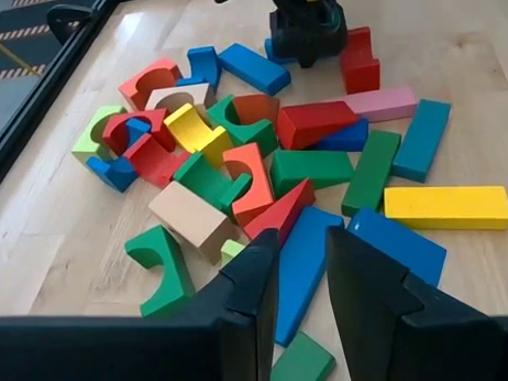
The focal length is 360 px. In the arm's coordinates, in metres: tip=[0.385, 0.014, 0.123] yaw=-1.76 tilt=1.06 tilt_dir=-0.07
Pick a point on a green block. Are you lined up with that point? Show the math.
Green block: pixel (373, 170)
Going straight down, the gripper lands at: (332, 352)
Error right in the image ≈ 0.043 m
Error up in the image ≈ 0.120 m
Image right, in the arm's axes = (cos(yaw), sin(yaw)) = (cos(-1.76), sin(-1.76)) = (-0.188, -0.982)
Image up, in the arm's axes = (-sin(yaw), cos(yaw)) = (0.982, -0.188)
Move = error right × image right + error up × image up = 0.043 × (-0.188, -0.982) + 0.120 × (0.982, -0.188) = (0.110, -0.065) m
New position = tip + move = (0.385, 0.014) + (0.110, -0.065) = (0.495, -0.051) m
Distance to move = √(0.110² + (-0.065)²) = 0.128 m
Lined up (within 0.02 m)? 0.128 ≥ 0.02, so no
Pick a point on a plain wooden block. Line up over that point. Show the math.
Plain wooden block: pixel (183, 210)
Going straight down, the gripper lands at: (332, 352)
Error right in the image ≈ -0.095 m
Error up in the image ≈ 0.095 m
Image right, in the arm's axes = (cos(yaw), sin(yaw)) = (cos(-1.76), sin(-1.76)) = (-0.188, -0.982)
Image up, in the arm's axes = (-sin(yaw), cos(yaw)) = (0.982, -0.188)
Move = error right × image right + error up × image up = -0.095 × (-0.188, -0.982) + 0.095 × (0.982, -0.188) = (0.111, 0.075) m
New position = tip + move = (0.385, 0.014) + (0.111, 0.075) = (0.496, 0.089) m
Distance to move = √(0.111² + 0.075²) = 0.134 m
Already lined up (within 0.02 m)? 0.134 ≥ 0.02, so no
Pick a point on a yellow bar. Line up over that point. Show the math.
Yellow bar: pixel (429, 208)
Going straight down, the gripper lands at: (332, 352)
Error right in the image ≈ 0.073 m
Error up in the image ≈ 0.082 m
Image right, in the arm's axes = (cos(yaw), sin(yaw)) = (cos(-1.76), sin(-1.76)) = (-0.188, -0.982)
Image up, in the arm's axes = (-sin(yaw), cos(yaw)) = (0.982, -0.188)
Move = error right × image right + error up × image up = 0.073 × (-0.188, -0.982) + 0.082 × (0.982, -0.188) = (0.067, -0.087) m
New position = tip + move = (0.385, 0.014) + (0.067, -0.087) = (0.452, -0.073) m
Distance to move = √(0.067² + (-0.087)²) = 0.110 m
Already lined up (within 0.02 m)? 0.110 ≥ 0.02, so no
